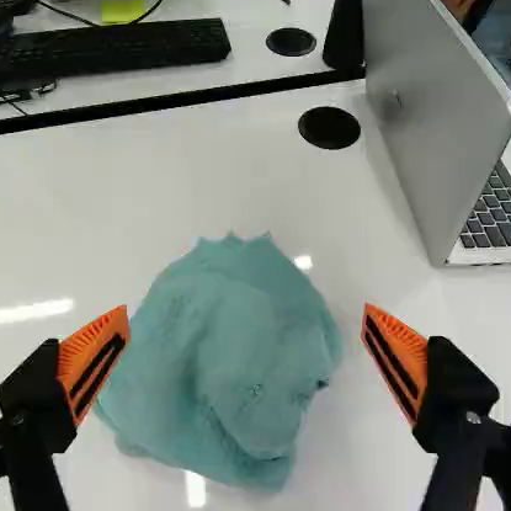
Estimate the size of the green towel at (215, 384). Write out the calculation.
Real span ≈ 21.2 cm
Opposite edges: (179, 467), (275, 247)
Apparent span = √((275 − 179)² + (467 − 247)²) = 240 px
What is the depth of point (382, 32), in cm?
29.7
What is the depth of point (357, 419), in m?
0.252
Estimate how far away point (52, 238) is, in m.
0.341
